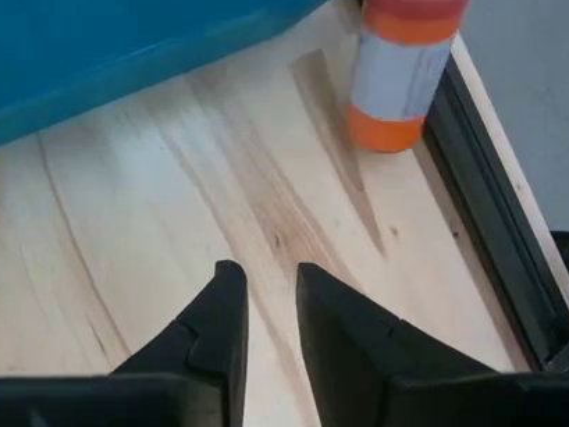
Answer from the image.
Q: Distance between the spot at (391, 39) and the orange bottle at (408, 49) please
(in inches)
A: 0.3 inches
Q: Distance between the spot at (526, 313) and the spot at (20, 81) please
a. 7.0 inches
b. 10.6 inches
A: b
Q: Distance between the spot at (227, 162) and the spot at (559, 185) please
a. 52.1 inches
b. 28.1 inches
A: a
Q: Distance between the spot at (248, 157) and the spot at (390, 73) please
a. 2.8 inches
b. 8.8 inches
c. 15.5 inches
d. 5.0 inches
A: a
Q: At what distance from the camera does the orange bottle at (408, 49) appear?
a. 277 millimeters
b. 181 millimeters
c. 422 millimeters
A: b
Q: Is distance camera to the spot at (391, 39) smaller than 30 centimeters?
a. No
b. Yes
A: b
